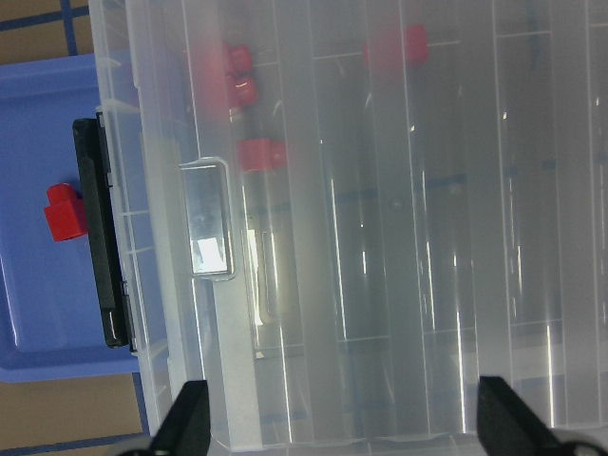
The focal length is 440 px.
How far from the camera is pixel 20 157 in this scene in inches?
18.48

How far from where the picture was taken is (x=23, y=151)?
0.468m

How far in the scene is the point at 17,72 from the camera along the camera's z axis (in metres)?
0.446

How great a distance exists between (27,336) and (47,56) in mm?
308

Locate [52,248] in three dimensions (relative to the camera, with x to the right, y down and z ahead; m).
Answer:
(-0.284, 0.023, 0.485)

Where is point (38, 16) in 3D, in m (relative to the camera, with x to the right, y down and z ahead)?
(-0.277, -0.213, 0.447)

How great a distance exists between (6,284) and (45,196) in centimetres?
11.1

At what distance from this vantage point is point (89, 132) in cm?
31.9

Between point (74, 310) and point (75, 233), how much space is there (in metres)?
0.098

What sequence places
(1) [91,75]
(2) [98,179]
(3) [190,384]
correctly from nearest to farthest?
(3) [190,384], (2) [98,179], (1) [91,75]

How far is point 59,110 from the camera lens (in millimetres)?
460

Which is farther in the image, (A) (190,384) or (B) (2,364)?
(B) (2,364)

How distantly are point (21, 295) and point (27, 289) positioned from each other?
0.035 feet

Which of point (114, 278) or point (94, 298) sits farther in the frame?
point (94, 298)

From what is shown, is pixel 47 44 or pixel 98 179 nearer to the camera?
pixel 98 179

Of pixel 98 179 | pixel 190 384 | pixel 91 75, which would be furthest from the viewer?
pixel 91 75

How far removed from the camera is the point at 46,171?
47.1 centimetres

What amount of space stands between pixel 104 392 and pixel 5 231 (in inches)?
8.27

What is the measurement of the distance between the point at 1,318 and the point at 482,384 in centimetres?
53.1

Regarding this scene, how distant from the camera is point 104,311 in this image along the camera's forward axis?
33.9 centimetres

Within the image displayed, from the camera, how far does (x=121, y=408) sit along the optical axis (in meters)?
0.511

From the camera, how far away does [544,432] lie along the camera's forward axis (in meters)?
0.114

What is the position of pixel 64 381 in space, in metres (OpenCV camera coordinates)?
(-0.283, 0.176, 0.505)
